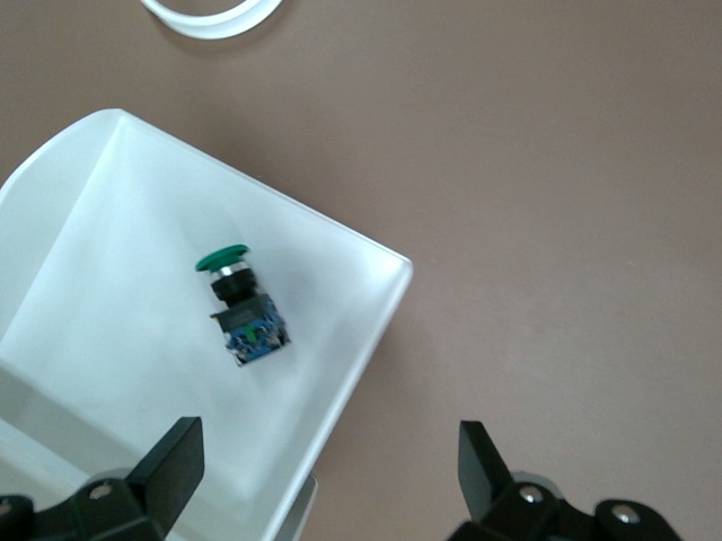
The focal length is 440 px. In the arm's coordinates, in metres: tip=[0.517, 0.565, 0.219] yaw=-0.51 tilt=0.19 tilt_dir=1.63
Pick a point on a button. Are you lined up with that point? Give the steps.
Button: at (241, 306)
Going straight down, the gripper lands at: (368, 364)
Offset right in the picture: about -0.084 m
Offset up in the picture: about 0.044 m
Picture right, in the arm's axes = (cos(yaw), sin(yaw)) = (cos(-0.51), sin(-0.51)) = (0.873, -0.488)
Picture up, in the arm's axes = (-sin(yaw), cos(yaw)) = (0.488, 0.873)
Move = offset right * picture right + offset up * picture up = -0.084 * (0.873, -0.488) + 0.044 * (0.488, 0.873) = (-0.052, 0.079) m
Target = tip + move = (0.517, 0.565) + (-0.052, 0.079) = (0.465, 0.644) m
Distance to move = sqrt((-0.052)^2 + 0.079^2) = 0.095 m
Lined up (within 0.02 m)? 0.095 >= 0.02, so no
